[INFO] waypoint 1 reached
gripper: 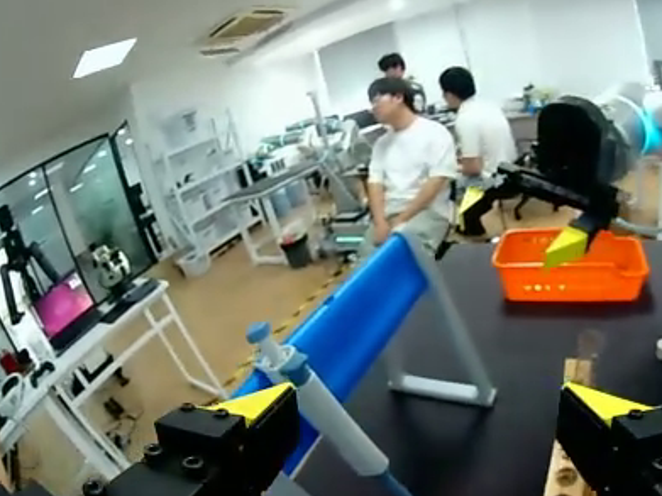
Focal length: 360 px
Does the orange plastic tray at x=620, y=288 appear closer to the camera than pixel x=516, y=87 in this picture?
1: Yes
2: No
1

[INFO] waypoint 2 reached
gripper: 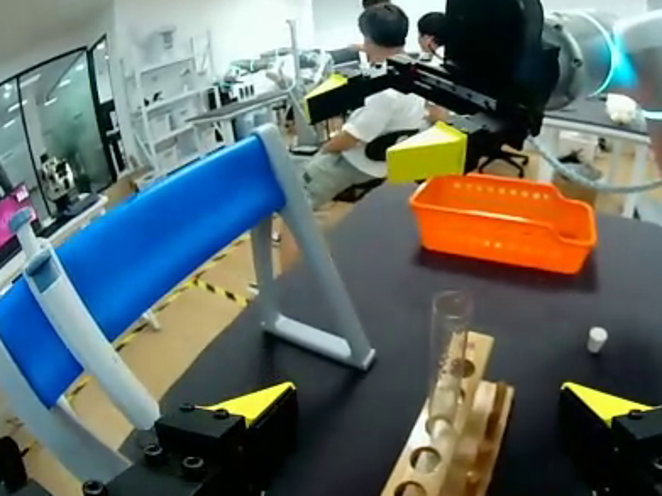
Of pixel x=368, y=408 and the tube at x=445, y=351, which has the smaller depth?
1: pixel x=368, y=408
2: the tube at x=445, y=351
2

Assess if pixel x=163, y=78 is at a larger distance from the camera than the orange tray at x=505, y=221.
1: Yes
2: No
1

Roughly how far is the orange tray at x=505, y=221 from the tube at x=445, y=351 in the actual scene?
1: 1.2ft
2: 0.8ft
1

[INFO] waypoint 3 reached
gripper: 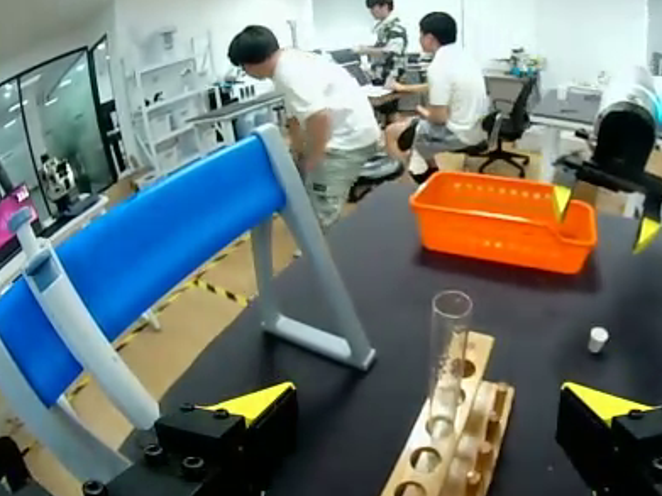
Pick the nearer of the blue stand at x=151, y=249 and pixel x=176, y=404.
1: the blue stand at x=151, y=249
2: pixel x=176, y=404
1

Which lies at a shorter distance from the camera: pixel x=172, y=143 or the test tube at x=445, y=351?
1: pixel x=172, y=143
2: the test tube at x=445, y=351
2

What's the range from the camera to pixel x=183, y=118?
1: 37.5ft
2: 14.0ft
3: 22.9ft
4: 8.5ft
2

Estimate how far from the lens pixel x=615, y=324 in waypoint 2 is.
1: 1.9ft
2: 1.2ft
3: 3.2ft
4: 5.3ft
2

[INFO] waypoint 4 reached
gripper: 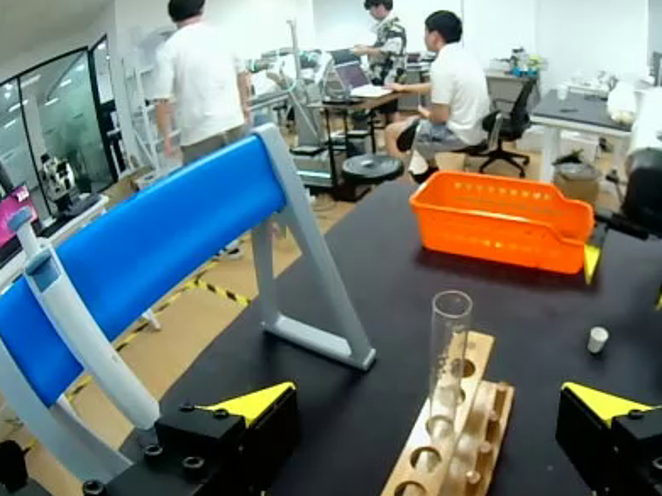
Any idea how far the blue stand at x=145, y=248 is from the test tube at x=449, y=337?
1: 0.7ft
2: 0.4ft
1

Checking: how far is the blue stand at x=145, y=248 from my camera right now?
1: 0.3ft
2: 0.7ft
2

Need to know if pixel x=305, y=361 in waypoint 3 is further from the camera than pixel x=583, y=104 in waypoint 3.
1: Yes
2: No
2

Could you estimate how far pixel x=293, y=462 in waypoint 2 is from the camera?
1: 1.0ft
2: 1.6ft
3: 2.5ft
1

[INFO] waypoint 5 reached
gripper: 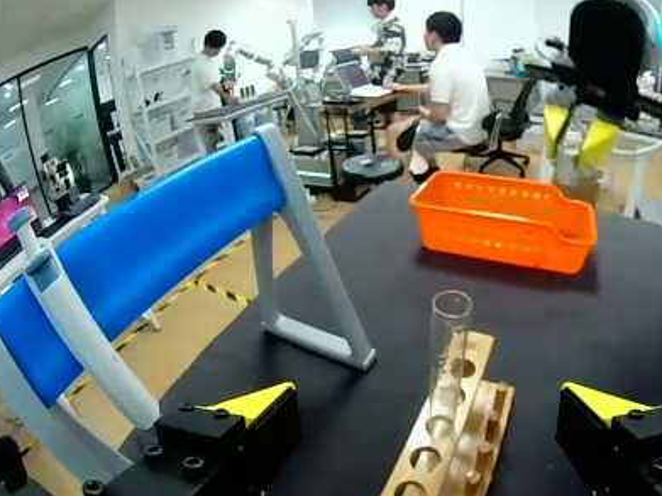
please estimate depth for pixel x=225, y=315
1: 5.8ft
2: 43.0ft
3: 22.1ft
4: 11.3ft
1

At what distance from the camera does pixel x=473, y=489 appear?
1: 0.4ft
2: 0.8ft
2

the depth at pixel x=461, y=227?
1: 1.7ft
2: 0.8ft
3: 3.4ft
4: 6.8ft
1

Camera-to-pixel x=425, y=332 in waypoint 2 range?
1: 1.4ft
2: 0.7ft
1

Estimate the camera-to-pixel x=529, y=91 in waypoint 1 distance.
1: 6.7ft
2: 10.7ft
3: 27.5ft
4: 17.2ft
2

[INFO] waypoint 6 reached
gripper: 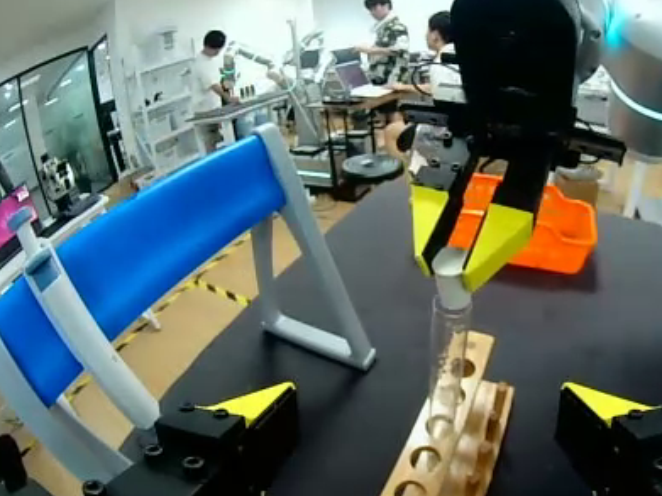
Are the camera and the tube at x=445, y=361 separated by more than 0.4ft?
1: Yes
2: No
1

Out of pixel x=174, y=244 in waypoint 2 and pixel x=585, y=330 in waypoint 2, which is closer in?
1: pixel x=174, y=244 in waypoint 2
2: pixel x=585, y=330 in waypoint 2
1

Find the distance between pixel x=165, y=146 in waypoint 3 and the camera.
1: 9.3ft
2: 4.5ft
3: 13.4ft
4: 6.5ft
3

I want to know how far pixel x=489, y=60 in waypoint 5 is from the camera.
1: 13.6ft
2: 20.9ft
1

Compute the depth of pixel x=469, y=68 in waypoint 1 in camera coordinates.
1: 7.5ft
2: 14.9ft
2

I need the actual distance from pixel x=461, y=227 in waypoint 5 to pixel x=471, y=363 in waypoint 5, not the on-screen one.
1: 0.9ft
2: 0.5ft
1

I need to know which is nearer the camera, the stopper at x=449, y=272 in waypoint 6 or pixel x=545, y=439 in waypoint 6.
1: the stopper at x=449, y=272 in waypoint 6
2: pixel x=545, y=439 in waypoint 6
1

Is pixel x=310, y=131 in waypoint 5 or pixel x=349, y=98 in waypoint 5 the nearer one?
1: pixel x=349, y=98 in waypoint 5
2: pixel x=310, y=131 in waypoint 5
1

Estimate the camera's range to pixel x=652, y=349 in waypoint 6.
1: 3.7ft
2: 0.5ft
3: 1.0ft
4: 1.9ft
3

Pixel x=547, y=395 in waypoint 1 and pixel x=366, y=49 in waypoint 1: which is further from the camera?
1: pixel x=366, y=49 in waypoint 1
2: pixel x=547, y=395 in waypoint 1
1

